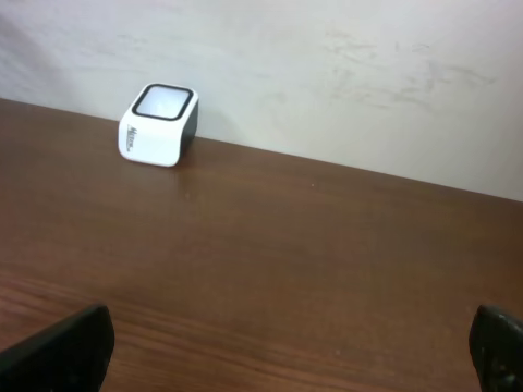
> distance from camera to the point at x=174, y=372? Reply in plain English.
From the lens, the point at x=174, y=372 is about 259 mm away.
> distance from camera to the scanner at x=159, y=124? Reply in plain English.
From the lens, the scanner at x=159, y=124 is about 508 mm away.
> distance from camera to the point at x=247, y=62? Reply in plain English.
From the lens, the point at x=247, y=62 is about 568 mm away.
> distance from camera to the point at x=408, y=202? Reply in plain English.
From the lens, the point at x=408, y=202 is about 536 mm away.
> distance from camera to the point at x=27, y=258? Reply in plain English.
From the lens, the point at x=27, y=258 is about 341 mm away.
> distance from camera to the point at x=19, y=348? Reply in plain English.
From the lens, the point at x=19, y=348 is about 72 mm away.
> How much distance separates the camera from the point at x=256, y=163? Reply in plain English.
From the lens, the point at x=256, y=163 is about 580 mm away.
